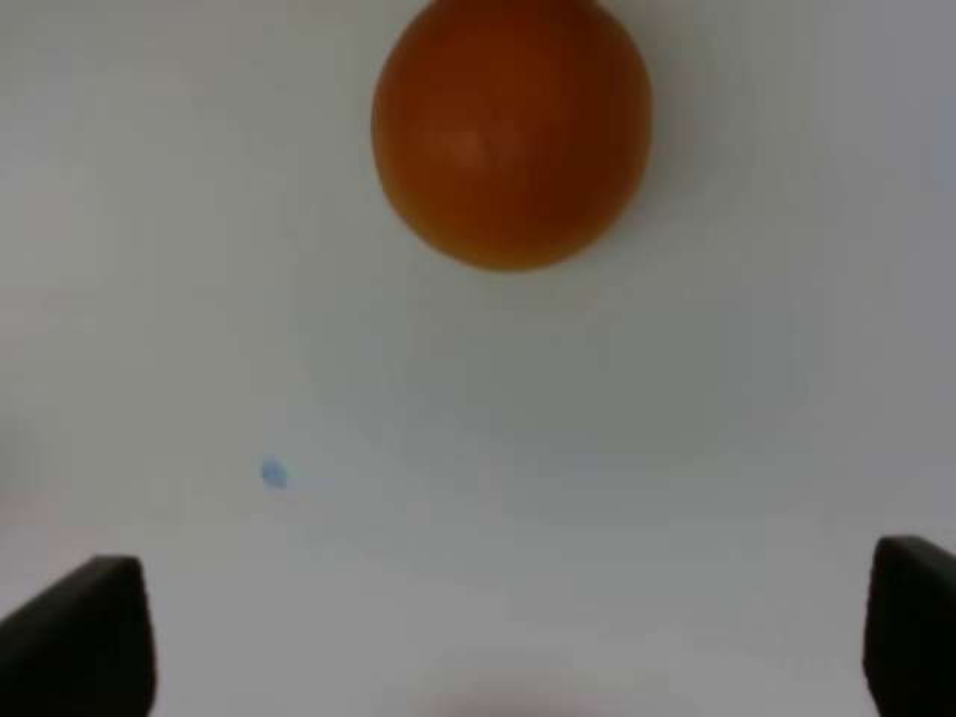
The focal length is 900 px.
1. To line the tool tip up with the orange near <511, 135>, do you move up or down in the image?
up
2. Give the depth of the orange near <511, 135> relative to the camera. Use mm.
~195 millimeters
